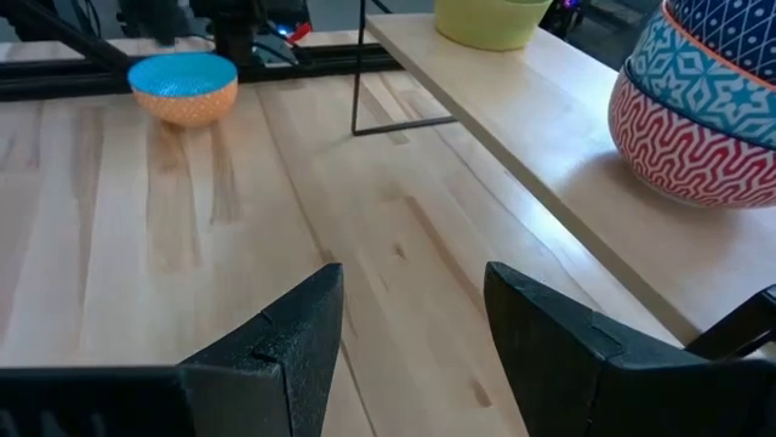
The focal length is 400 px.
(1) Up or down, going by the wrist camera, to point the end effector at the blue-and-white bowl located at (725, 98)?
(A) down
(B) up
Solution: (B)
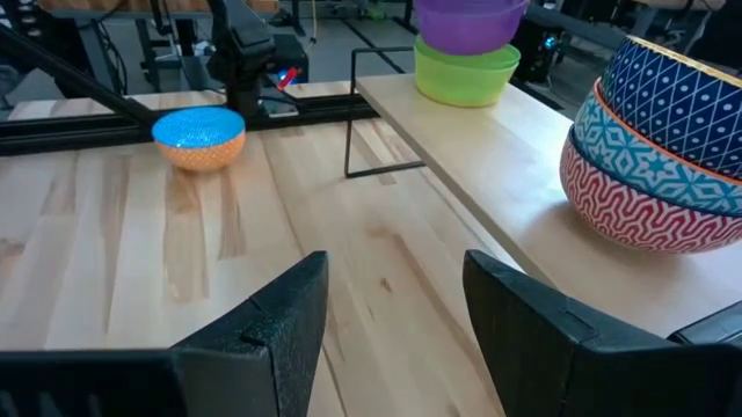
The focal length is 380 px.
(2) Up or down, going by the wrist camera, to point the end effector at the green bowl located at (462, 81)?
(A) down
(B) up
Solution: (B)
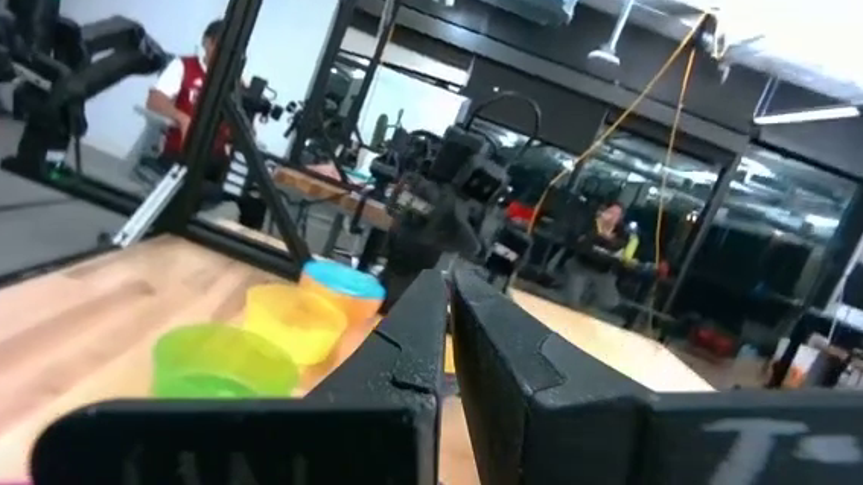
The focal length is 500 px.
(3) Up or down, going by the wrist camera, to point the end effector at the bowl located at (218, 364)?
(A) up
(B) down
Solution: (B)
